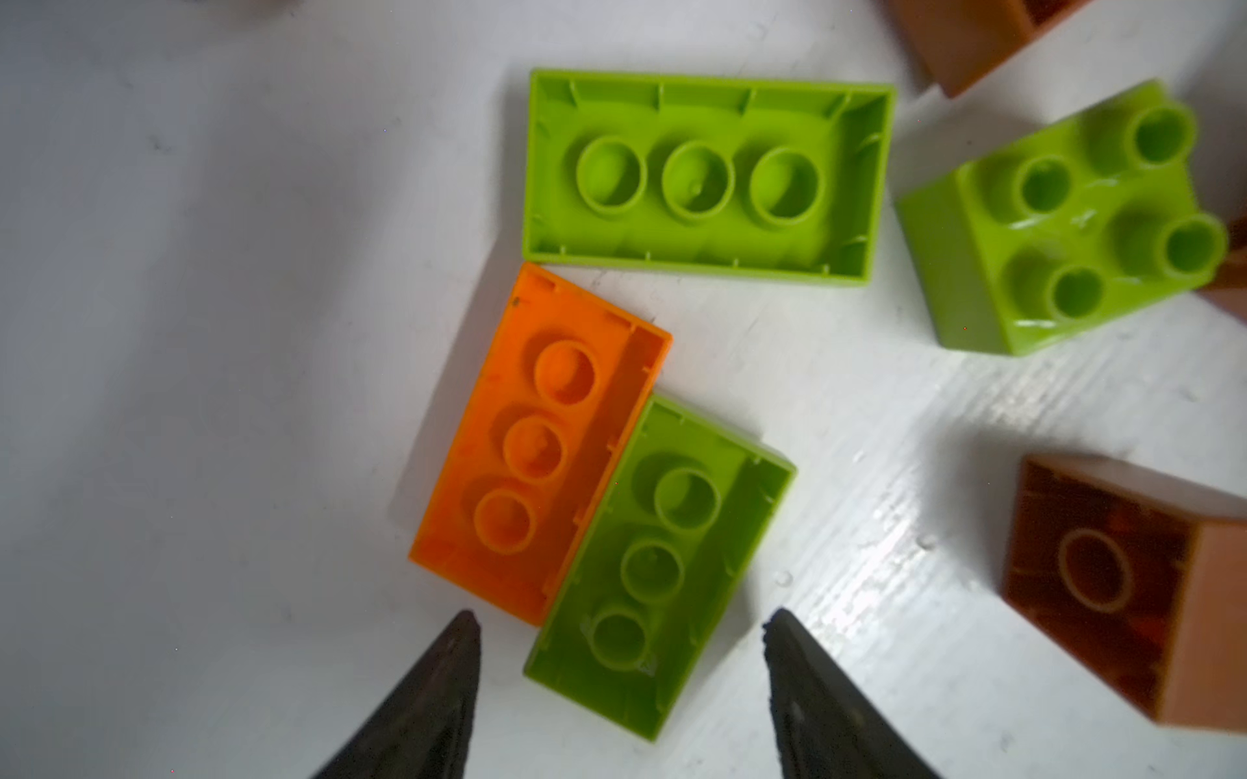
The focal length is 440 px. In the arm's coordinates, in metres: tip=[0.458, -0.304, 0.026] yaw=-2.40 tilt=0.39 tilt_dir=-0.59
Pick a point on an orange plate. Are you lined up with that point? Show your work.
Orange plate: pixel (573, 361)
Going straight down, the gripper lands at: (618, 633)
Error right in the picture ≈ -0.009 m
Error up in the picture ≈ 0.054 m
Picture right, in the arm's axes = (cos(yaw), sin(yaw)) = (cos(-2.40), sin(-2.40)) = (-0.737, -0.675)
Picture up, in the arm's axes = (-sin(yaw), cos(yaw)) = (0.675, -0.737)
Move = error right × picture right + error up × picture up = -0.009 × (-0.737, -0.675) + 0.054 × (0.675, -0.737) = (0.043, -0.034) m
Target = tip + move = (0.458, -0.304) + (0.043, -0.034) = (0.501, -0.338) m
Length of the move = √(0.043² + (-0.034)²) = 0.055 m
Lined up (within 0.02 m)? 0.055 ≥ 0.02, so no
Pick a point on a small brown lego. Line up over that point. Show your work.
Small brown lego: pixel (1127, 547)
Going straight down, the gripper lands at: (618, 633)
Error right in the picture ≈ 0.084 m
Error up in the picture ≈ 0.027 m
Picture right, in the arm's axes = (cos(yaw), sin(yaw)) = (cos(-2.40), sin(-2.40)) = (-0.737, -0.675)
Picture up, in the arm's axes = (-sin(yaw), cos(yaw)) = (0.675, -0.737)
Move = error right × picture right + error up × picture up = 0.084 × (-0.737, -0.675) + 0.027 × (0.675, -0.737) = (-0.044, -0.077) m
Target = tip + move = (0.458, -0.304) + (-0.044, -0.077) = (0.414, -0.381) m
Length of the move = √((-0.044)² + (-0.077)²) = 0.089 m
Lined up to begin with (within 0.02 m)? 0.089 ≥ 0.02, so no
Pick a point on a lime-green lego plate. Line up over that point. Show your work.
Lime-green lego plate: pixel (695, 174)
Going straight down, the gripper lands at: (618, 633)
Error right in the picture ≈ 0.015 m
Error up in the picture ≈ 0.088 m
Picture right, in the arm's axes = (cos(yaw), sin(yaw)) = (cos(-2.40), sin(-2.40)) = (-0.737, -0.675)
Picture up, in the arm's axes = (-sin(yaw), cos(yaw)) = (0.675, -0.737)
Move = error right × picture right + error up × picture up = 0.015 × (-0.737, -0.675) + 0.088 × (0.675, -0.737) = (0.048, -0.075) m
Target = tip + move = (0.458, -0.304) + (0.048, -0.075) = (0.506, -0.379) m
Length of the move = √(0.048² + (-0.075)²) = 0.089 m
Lined up to begin with (within 0.02 m)? 0.089 ≥ 0.02, so no
